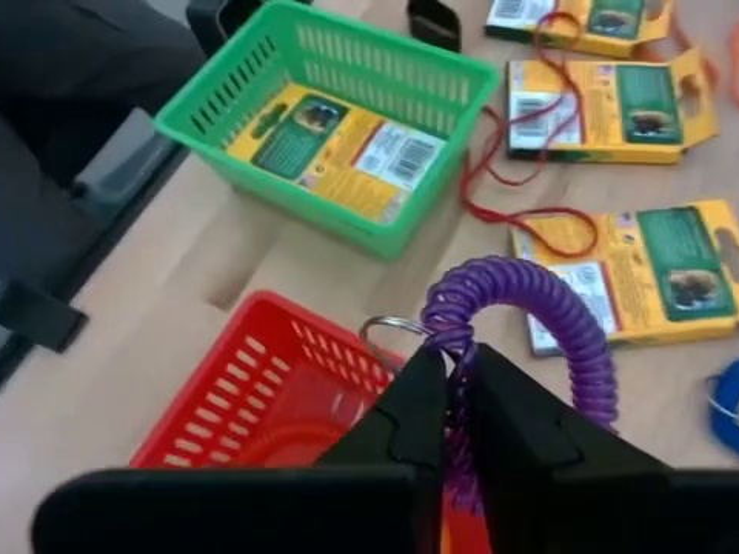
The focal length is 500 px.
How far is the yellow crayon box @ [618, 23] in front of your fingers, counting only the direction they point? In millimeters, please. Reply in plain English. Ignoring sideways offset, the yellow crayon box @ [618, 23] is ahead of the fingertips along the gripper's pointing direction by 265mm.
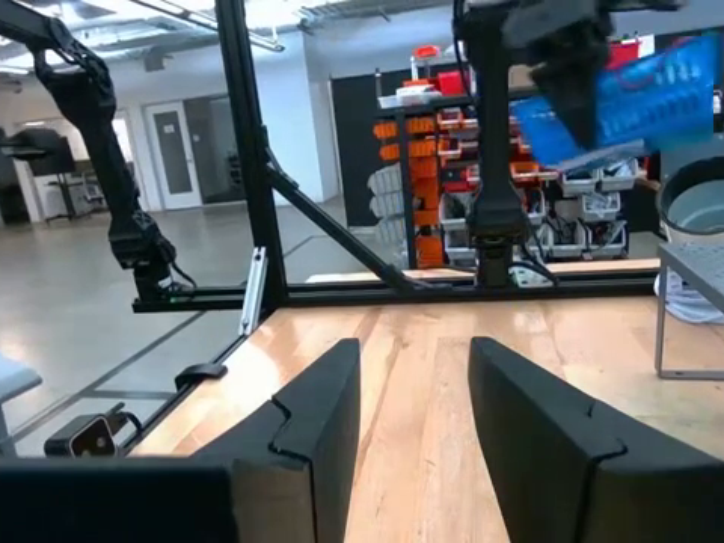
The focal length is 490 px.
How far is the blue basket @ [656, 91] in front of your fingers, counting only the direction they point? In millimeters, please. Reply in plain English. Ignoring sideways offset, the blue basket @ [656, 91] is ahead of the fingertips along the gripper's pointing direction by 301mm.
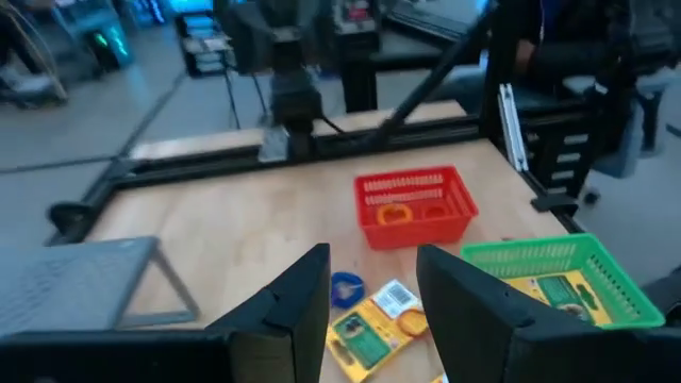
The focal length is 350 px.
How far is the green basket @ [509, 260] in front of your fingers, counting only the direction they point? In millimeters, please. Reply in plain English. Ignoring sideways offset, the green basket @ [509, 260] is ahead of the fingertips along the gripper's pointing direction by 249mm.
